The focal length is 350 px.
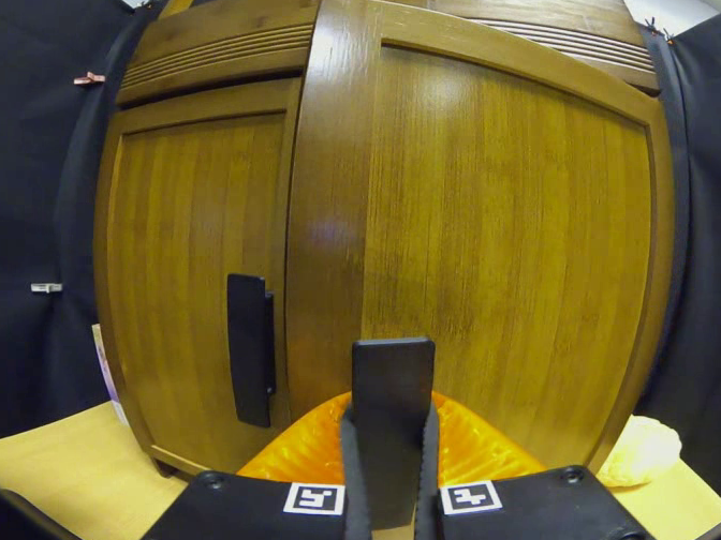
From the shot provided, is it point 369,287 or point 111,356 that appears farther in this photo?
point 111,356

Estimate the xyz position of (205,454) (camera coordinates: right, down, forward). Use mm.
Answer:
(-188, 254, 324)

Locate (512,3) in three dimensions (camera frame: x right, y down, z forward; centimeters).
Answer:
(12.8, -25.9, 18.8)

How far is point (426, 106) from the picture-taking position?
13.8cm

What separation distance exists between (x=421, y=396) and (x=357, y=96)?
14.1 cm

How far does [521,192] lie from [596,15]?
0.822 feet

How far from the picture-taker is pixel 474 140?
0.474 feet

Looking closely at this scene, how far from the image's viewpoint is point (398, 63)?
0.431 feet

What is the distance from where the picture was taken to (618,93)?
0.145 m

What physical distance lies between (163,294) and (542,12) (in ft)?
1.492

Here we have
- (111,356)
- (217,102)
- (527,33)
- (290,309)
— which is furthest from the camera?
(111,356)

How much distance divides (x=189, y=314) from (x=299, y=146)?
0.751 ft

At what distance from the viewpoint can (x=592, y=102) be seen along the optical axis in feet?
0.478

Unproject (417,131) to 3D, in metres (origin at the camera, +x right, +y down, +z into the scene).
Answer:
(0.025, -0.070, 0.141)

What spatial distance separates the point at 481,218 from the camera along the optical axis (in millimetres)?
152

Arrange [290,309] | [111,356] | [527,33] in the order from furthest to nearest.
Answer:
[111,356] → [527,33] → [290,309]

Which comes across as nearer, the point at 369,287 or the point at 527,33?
the point at 369,287

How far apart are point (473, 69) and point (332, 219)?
111 millimetres

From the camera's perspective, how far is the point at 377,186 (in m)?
0.143

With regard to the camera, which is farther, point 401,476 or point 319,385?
point 319,385

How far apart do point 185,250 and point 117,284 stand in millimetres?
112

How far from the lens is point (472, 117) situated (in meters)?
0.142

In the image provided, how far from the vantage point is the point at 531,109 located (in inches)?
5.66
